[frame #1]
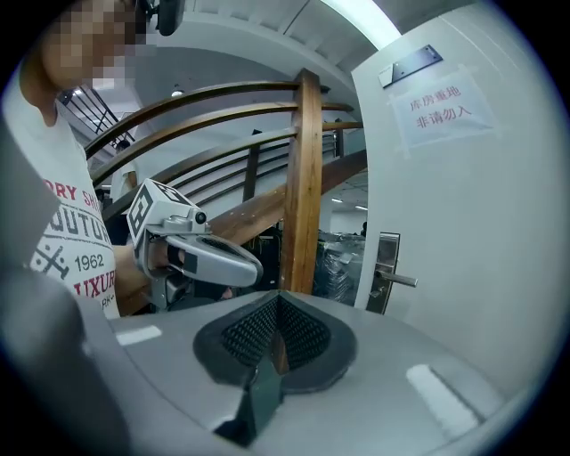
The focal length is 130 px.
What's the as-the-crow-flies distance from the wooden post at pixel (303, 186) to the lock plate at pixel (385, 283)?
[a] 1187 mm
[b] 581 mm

b

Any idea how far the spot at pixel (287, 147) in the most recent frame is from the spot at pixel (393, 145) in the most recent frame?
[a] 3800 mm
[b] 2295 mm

b

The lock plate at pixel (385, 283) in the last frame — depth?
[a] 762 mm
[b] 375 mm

b

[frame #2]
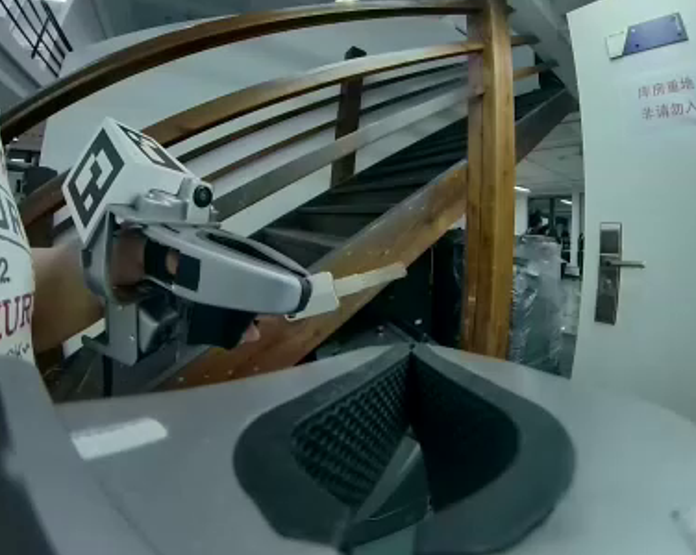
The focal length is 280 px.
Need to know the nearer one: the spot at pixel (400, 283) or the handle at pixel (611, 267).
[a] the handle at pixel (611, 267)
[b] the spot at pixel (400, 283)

a

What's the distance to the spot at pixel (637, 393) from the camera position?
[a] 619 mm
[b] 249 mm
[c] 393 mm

a

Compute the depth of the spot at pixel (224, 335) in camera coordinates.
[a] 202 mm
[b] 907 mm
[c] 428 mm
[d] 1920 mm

a

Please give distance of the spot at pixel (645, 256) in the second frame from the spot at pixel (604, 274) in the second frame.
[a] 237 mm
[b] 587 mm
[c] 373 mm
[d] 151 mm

d

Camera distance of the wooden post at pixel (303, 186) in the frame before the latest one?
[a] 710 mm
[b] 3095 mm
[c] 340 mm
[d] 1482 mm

a

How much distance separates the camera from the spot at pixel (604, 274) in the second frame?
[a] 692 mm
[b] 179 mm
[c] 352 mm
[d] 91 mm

a

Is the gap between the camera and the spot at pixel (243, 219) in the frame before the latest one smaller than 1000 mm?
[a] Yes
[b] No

a

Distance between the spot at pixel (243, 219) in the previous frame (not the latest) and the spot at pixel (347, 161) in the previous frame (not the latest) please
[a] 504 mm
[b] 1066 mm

b

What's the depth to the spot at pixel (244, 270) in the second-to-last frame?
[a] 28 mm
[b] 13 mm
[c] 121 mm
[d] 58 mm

c

